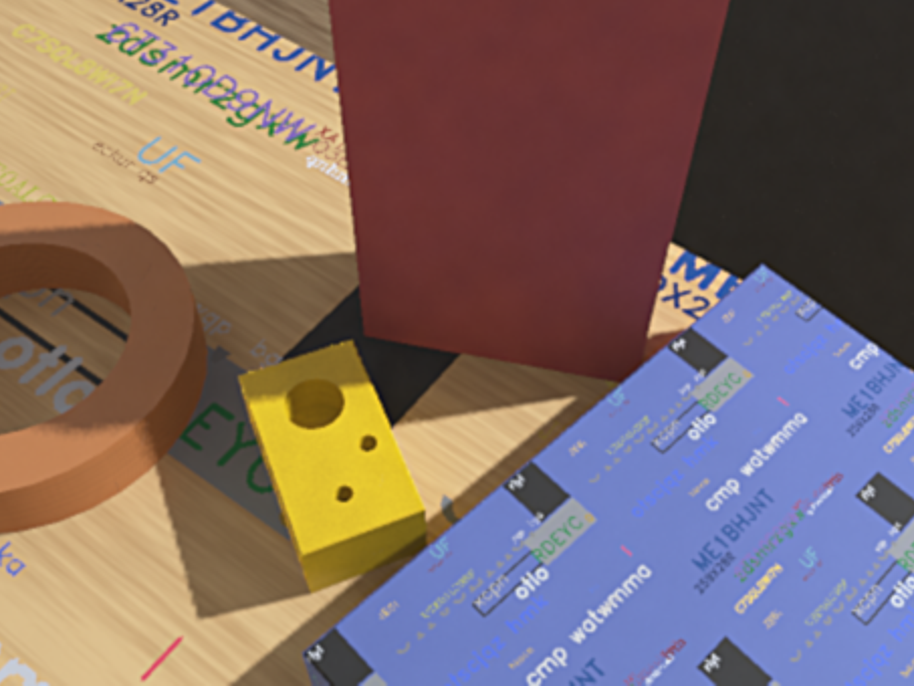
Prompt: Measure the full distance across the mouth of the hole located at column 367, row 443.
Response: 0.6 centimeters

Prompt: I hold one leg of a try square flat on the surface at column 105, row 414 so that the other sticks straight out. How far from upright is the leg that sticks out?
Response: 0 degrees

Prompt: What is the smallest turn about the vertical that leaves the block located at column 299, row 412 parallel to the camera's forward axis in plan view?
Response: 22 degrees

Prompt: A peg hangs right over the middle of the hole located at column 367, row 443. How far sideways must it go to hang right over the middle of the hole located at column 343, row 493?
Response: 1.8 centimeters

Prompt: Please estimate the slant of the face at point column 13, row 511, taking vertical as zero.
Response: 0 degrees

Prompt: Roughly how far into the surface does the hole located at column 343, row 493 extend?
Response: 0.9 centimeters

